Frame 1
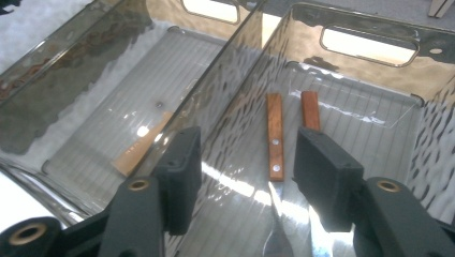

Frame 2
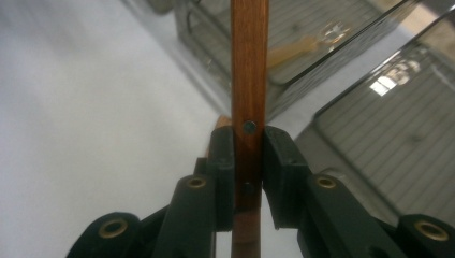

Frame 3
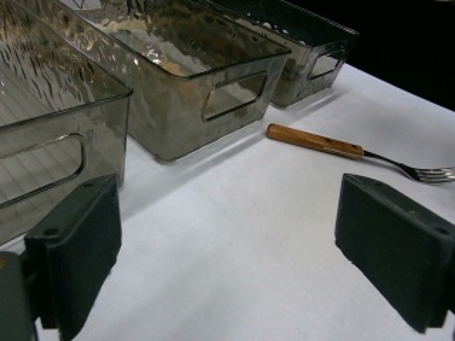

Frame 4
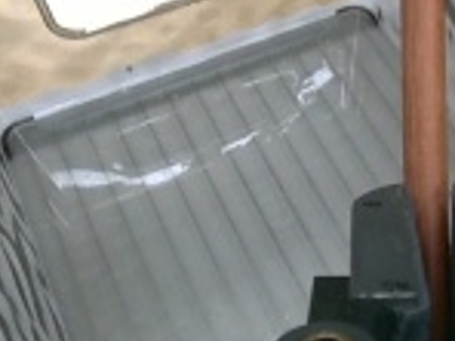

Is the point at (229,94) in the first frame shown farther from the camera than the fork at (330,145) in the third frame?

Nope

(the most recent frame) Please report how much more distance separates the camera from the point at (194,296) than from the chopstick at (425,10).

About 0.121 m

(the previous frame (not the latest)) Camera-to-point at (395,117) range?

About 0.443 m

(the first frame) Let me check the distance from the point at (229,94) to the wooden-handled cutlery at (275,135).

About 0.069 m

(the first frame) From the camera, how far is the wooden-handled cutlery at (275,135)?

About 0.226 m

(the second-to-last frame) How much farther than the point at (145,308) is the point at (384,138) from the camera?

About 0.224 m

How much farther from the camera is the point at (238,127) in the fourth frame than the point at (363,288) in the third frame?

0.039 m

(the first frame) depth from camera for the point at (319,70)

About 0.278 m

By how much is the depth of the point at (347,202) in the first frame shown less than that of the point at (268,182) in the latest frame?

0.163 m

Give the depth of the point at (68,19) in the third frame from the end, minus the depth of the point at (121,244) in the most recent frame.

0.045 m

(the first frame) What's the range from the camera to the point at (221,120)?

About 0.175 m

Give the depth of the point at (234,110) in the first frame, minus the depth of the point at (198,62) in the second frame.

-0.072 m

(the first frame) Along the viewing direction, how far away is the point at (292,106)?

About 0.258 m

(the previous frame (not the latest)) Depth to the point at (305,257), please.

About 0.215 m

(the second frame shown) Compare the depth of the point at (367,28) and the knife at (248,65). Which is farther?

The point at (367,28)

